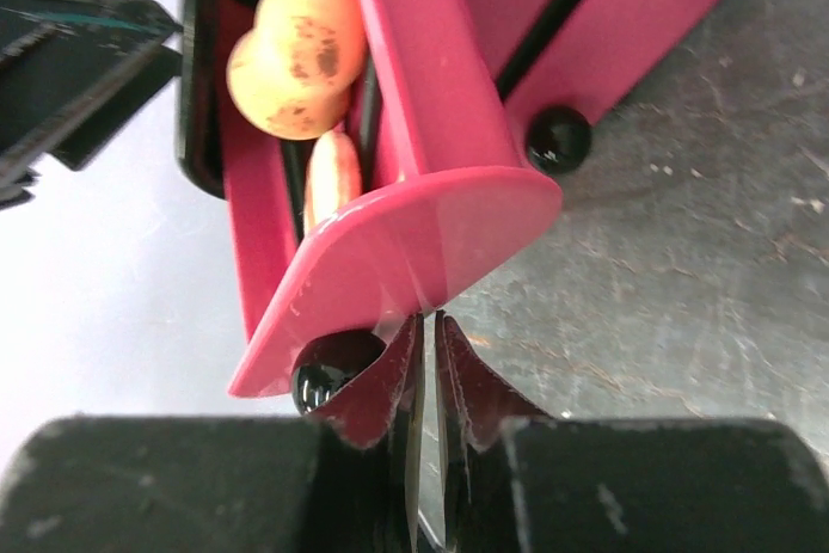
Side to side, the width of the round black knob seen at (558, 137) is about 0.028 meters.
